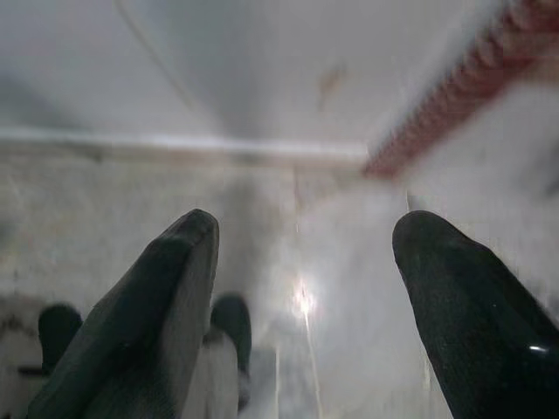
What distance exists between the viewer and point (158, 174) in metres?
0.680

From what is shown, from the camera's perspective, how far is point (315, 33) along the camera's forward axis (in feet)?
1.024

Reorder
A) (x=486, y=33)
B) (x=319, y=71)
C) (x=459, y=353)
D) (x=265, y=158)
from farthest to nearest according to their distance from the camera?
1. (x=265, y=158)
2. (x=319, y=71)
3. (x=486, y=33)
4. (x=459, y=353)

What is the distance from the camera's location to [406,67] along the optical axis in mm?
353

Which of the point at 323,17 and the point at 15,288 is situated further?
the point at 15,288

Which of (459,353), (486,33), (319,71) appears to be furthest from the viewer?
(319,71)

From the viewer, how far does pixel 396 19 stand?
0.287m

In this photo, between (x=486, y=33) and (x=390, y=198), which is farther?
(x=390, y=198)

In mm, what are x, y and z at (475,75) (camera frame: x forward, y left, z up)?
(308, -171, 115)

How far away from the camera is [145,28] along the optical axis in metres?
0.315

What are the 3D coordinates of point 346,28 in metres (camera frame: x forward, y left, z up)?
(0.303, -0.057, 0.153)

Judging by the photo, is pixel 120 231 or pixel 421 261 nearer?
pixel 421 261

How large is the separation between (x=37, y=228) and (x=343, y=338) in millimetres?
604

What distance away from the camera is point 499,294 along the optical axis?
63mm

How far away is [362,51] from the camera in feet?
1.093

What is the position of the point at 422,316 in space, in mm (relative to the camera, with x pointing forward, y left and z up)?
(87, -35, -27)

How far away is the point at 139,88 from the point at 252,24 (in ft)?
0.633

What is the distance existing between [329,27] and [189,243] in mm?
287

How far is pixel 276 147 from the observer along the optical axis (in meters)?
0.594

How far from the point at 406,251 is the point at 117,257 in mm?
657

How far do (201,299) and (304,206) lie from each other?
594 millimetres

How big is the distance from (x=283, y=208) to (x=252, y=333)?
0.235 m

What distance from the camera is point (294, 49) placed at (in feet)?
1.103
